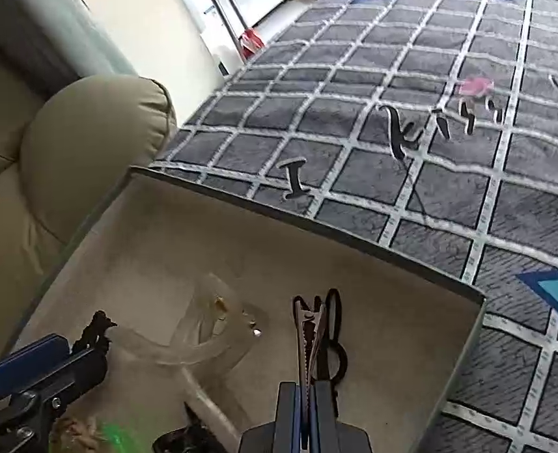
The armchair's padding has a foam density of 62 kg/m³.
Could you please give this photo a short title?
Gripper reaching into an open box
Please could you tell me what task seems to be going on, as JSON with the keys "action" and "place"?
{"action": "picking up or putting down a slim clip", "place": "open box"}
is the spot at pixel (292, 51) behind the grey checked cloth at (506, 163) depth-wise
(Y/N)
Y.
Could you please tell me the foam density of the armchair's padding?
62 kg/m³
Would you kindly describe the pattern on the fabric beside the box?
It is dark grey with a grid of pale lines and some printed lettering.
